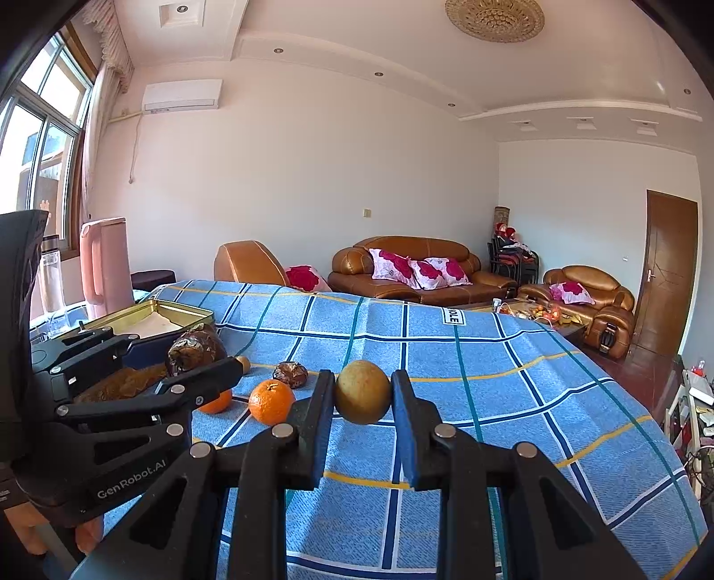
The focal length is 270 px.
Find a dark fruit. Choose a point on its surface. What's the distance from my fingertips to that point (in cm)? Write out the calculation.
Where the fingertips would meet: pixel (362, 382), depth ≈ 12.9 cm
Dark fruit: pixel (290, 374), depth ≈ 29.9 cm
Ahead = object depth - fingertip depth = 29.9 - 12.9 = 17.0 cm
Right of the fingertips ≈ -8.0 cm
Down from the fingertips ≈ 4.0 cm
Total distance = sqrt(ahead^2 + right^2 + down^2) = sqrt(17.0^2 + (-8.0)^2 + 4.0^2) = 19.2 cm
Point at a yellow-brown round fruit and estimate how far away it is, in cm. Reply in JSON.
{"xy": [363, 391], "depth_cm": 10.7}
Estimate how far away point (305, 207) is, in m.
2.609
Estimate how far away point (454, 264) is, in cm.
300.0
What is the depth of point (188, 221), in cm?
208.8
